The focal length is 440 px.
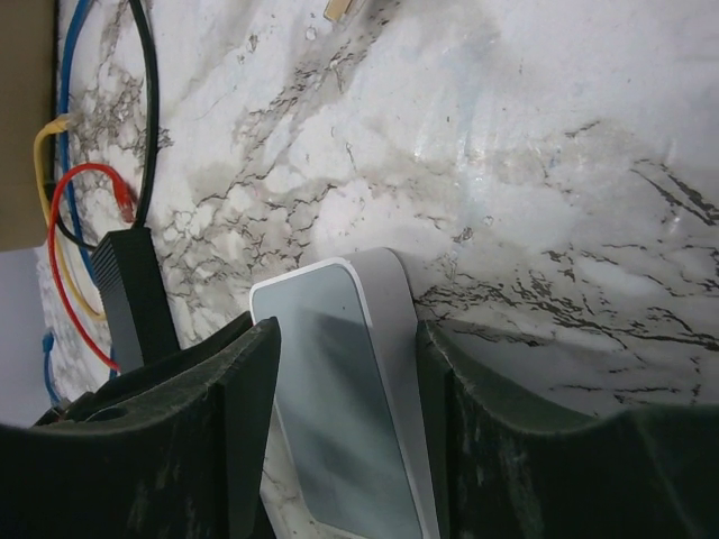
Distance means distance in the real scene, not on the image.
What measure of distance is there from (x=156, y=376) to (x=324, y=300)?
104 millimetres

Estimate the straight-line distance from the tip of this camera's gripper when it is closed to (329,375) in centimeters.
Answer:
2.0

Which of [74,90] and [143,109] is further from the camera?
[74,90]

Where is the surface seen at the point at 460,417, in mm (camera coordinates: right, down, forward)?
(17, 26, 78)

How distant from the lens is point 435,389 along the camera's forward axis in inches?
4.02

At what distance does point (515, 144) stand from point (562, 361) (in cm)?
6.1

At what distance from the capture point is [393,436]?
0.14 metres

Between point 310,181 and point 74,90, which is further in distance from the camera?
point 74,90

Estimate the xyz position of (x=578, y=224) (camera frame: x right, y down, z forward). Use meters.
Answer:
(0.055, -0.013, 0.113)

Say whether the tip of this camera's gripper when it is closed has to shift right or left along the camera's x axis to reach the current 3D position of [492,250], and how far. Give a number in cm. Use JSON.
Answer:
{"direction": "right", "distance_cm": 4.4}

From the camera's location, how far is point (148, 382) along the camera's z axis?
200mm

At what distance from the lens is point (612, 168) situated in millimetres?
105

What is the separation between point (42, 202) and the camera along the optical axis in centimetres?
48.8

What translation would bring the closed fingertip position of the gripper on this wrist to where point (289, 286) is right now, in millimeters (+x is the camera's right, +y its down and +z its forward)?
(-22, -14, 17)

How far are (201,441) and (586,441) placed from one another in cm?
6.5

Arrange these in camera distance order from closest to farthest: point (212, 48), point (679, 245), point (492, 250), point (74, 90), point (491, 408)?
point (491, 408), point (679, 245), point (492, 250), point (212, 48), point (74, 90)

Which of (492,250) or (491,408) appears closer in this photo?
(491,408)

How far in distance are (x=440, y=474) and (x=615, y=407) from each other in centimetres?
5.1

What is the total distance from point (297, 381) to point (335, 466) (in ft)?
0.11

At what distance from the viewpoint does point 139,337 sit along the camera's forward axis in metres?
0.30

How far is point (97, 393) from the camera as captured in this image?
193mm

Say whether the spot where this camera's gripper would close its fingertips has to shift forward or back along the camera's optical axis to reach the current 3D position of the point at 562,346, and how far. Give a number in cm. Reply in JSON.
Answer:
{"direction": "back", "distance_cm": 2.8}

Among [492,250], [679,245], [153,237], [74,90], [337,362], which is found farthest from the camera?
[74,90]

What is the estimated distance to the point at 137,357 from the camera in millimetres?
301

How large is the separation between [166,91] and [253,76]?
0.317ft

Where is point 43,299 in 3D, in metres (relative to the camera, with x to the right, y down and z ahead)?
(-0.504, 0.042, 0.686)

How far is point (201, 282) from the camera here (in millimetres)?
274
